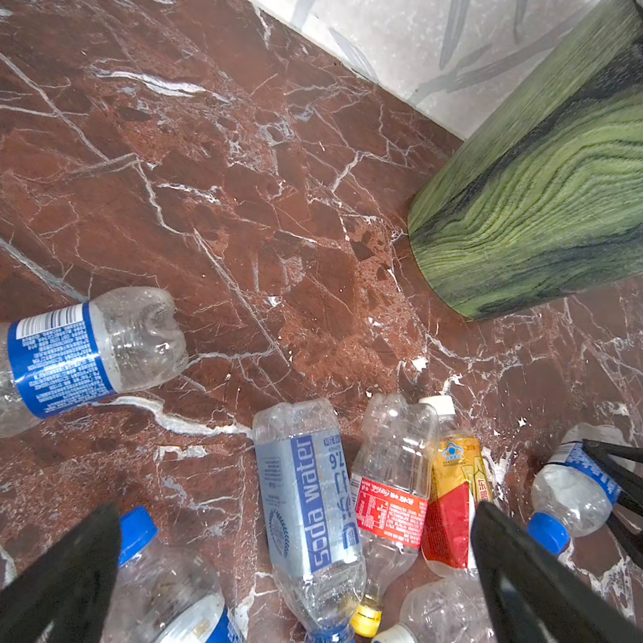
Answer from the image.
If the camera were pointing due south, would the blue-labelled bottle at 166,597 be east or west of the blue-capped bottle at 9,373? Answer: west
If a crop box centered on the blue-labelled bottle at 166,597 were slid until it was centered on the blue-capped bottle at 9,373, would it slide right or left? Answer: left
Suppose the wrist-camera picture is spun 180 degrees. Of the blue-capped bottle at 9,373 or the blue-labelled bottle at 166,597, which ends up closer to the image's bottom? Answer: the blue-capped bottle
